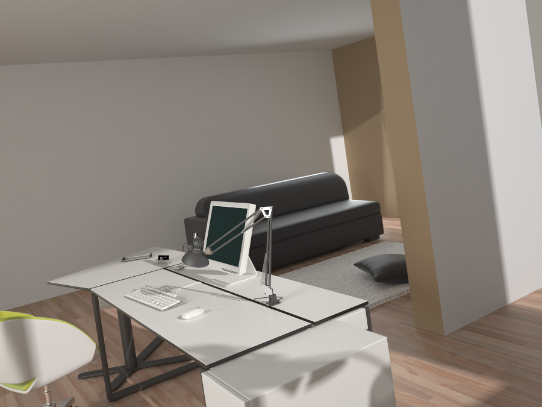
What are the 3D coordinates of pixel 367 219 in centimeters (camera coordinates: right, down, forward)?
(116, 19, 645)

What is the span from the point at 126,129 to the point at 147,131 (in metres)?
0.28

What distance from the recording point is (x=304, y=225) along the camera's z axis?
589cm

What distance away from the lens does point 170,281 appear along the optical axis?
3198 millimetres

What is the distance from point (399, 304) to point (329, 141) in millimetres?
4250

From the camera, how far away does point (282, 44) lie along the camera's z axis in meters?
6.97

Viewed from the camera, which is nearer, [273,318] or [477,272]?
[273,318]

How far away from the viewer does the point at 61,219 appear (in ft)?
19.8

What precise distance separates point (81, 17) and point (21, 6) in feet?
1.94

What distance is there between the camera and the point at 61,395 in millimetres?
3540

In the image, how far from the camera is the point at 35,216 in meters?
5.90

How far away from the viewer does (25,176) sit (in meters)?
5.82

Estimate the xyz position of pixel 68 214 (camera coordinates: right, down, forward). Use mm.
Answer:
(-2328, 129, 6092)

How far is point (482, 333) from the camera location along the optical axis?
3580 mm

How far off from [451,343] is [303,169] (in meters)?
4.69

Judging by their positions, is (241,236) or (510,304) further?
(510,304)

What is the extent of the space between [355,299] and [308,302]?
0.70 ft

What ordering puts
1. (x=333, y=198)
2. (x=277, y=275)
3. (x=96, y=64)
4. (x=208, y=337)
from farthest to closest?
(x=333, y=198) > (x=96, y=64) > (x=277, y=275) > (x=208, y=337)

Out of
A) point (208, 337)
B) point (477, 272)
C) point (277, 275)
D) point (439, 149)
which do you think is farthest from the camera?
point (277, 275)

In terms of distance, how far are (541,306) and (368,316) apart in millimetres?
2106

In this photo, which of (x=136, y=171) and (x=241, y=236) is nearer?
(x=241, y=236)

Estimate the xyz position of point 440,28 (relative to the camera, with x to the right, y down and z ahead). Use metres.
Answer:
(1.16, -1.19, 3.54)

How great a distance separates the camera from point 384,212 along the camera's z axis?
793 cm
